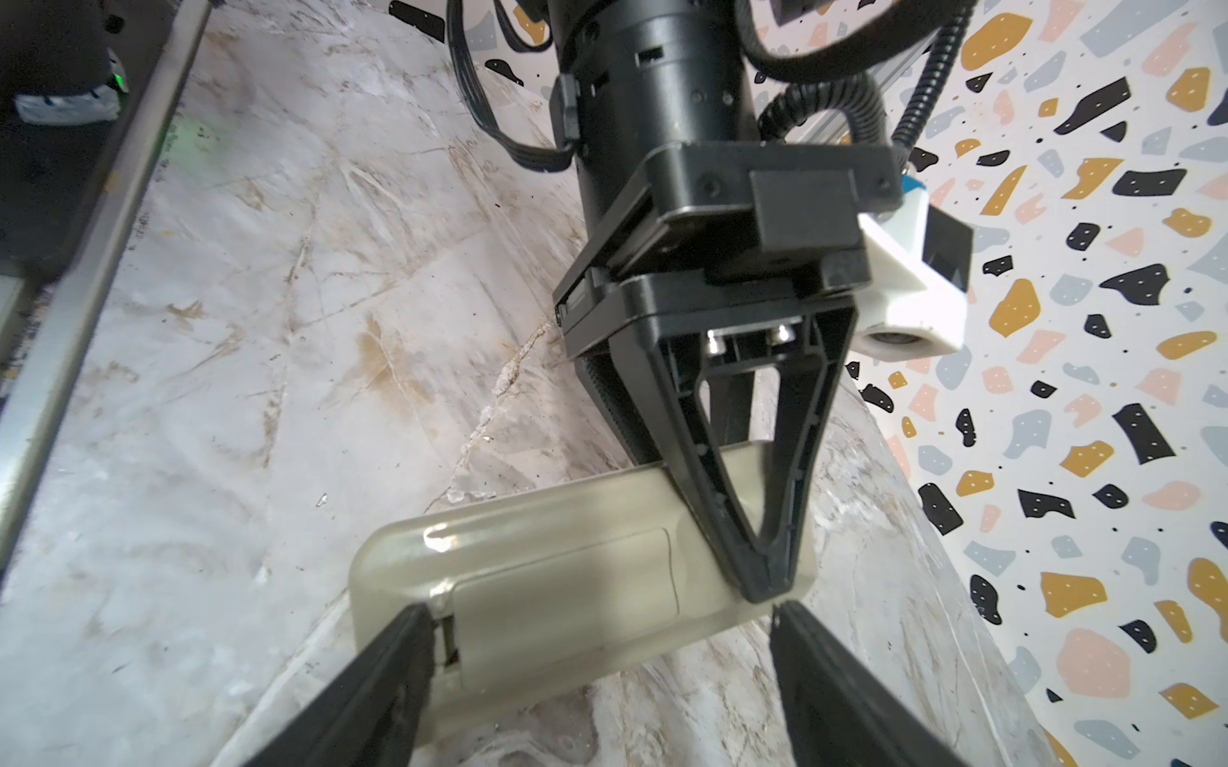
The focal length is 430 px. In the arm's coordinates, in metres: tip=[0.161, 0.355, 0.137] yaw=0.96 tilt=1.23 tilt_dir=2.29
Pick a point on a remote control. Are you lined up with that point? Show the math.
Remote control: at (565, 571)
Going straight down, the gripper lands at: (572, 635)
Offset right in the image ≈ -0.005 m
Offset up in the image ≈ 0.012 m
Image right, in the arm's axes = (cos(yaw), sin(yaw)) = (cos(0.96), sin(0.96)) = (0.574, 0.819)
Image up, in the arm's axes = (-sin(yaw), cos(yaw)) = (-0.819, 0.574)
Move = offset right × image right + offset up × image up = -0.005 × (0.574, 0.819) + 0.012 × (-0.819, 0.574) = (-0.013, 0.003) m
New position = tip + move = (0.161, 0.355) + (-0.013, 0.003) = (0.148, 0.358) m
Distance to move = √((-0.013)² + 0.003²) = 0.013 m
Lined up (within 0.02 m)? 0.013 < 0.02, so yes
